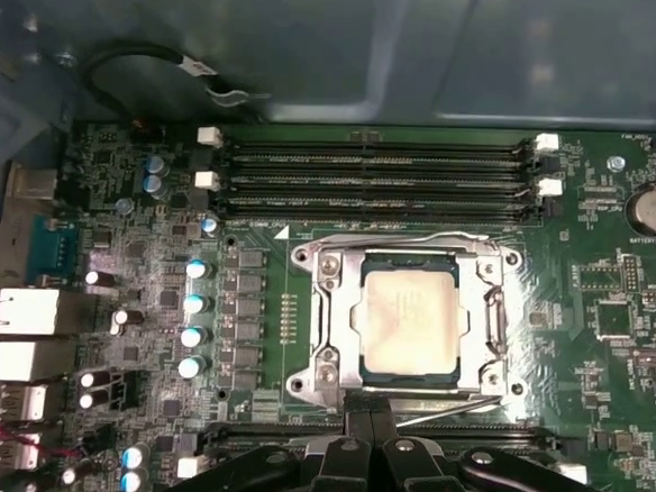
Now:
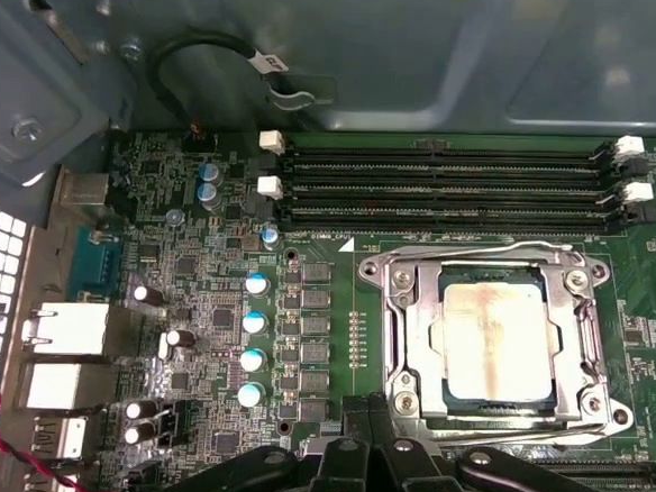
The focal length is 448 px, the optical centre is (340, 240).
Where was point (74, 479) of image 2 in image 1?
[36, 437]
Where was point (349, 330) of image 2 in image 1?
[281, 311]
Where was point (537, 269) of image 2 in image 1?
[453, 257]
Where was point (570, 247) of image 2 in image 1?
[486, 237]
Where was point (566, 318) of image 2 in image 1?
[476, 303]
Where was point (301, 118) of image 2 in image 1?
[242, 111]
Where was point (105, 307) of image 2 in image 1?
[55, 292]
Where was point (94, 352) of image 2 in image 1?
[47, 332]
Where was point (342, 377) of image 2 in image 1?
[273, 352]
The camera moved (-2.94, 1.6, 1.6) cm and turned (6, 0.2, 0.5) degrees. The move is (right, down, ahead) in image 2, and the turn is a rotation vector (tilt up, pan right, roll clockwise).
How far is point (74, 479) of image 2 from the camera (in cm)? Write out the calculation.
Same point in image 1: (36, 437)
Lens distortion: small
With the camera's turn undone = (36, 437) rotated by (-6, -0.2, -0.5) degrees = (19, 499)
Disparity in x = 19 − 74 = -55 px
Pixels from centre = 19 − 340 = -321 px
Depth = (focal length × move right − pixels from centre × move ahead) ÷ disparity = (448 × (-2.94) − (-321) × 1.6) ÷ (-55) = (-1317.12 − (-513.6)) ÷ (-55) = -803.52 ÷ (-55) = 14.6 cm
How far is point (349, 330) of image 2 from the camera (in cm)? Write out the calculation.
Same point in image 1: (281, 311)
Lens distortion: small
With the camera's turn undone = (281, 311) rotated by (-6, -0.2, -0.5) degrees = (279, 361)
Disparity in x = 279 − 349 = -70 px
Pixels from centre = 279 − 340 = -61 px
Depth = (focal length × move right − pixels from centre × move ahead) ÷ disparity = (448 × (-2.94) − (-61) × 1.6) ÷ (-70) = (-1317.12 − (-97.6)) ÷ (-70) = -1219.52 ÷ (-70) = 17.4 cm
